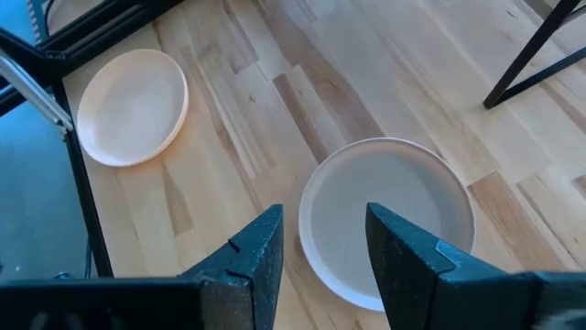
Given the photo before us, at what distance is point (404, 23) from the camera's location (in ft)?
1.300

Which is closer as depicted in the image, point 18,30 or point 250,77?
point 250,77

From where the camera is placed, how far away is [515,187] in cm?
32.0

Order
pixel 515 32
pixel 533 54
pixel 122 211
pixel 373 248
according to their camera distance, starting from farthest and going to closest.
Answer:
pixel 122 211 > pixel 515 32 > pixel 533 54 > pixel 373 248

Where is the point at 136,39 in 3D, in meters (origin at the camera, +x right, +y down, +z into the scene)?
(-0.272, -0.211, 0.495)

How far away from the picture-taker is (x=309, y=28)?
1.398 feet

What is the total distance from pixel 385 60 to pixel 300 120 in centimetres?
13.5

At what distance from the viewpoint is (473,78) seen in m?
0.358

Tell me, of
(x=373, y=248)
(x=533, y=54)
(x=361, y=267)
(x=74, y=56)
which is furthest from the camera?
(x=74, y=56)

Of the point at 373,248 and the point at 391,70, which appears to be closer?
the point at 373,248

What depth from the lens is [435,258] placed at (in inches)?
2.61

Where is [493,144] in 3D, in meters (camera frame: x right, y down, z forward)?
(0.222, -0.024, 0.335)

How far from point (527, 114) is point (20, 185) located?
0.730 metres

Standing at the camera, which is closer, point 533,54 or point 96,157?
point 533,54

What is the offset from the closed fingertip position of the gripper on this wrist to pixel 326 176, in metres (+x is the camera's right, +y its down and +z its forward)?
(0.024, -0.005, 0.255)

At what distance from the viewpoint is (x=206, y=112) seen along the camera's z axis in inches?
16.92

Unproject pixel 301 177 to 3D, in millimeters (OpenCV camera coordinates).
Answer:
(4, 15, 375)

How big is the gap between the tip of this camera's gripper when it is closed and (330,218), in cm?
25.0

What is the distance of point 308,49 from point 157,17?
277mm

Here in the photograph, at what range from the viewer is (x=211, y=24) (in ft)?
1.535

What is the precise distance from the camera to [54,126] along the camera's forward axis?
488mm

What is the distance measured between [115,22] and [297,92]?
34.6cm

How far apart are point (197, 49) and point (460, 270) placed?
0.489 meters

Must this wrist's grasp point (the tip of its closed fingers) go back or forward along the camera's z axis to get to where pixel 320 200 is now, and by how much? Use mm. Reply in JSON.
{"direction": "forward", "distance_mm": 252}

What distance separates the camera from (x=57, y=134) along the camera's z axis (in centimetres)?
48.6

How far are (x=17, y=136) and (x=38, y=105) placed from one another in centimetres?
10.0

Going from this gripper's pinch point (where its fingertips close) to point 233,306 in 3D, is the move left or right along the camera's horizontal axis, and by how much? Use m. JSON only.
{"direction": "left", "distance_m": 0.021}
